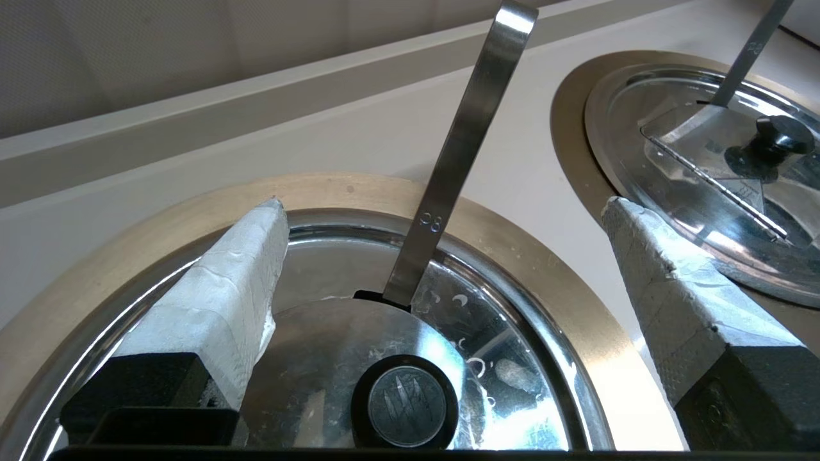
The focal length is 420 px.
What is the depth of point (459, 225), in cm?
24.4
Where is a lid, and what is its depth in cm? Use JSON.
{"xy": [307, 365], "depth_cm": 19.1}
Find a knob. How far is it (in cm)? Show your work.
Pixel: (405, 403)
Edge pixels: (352, 400), (457, 402)
Apparent size = sqrt((457 - 352)^2 + (402 - 400)^2) = 105 px
Real size: about 4.4 cm
Depth = focal length * real size / apparent size = 420 * 4.4 / 105 = 17.6 cm
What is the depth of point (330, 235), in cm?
22.9
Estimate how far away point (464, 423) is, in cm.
18.5
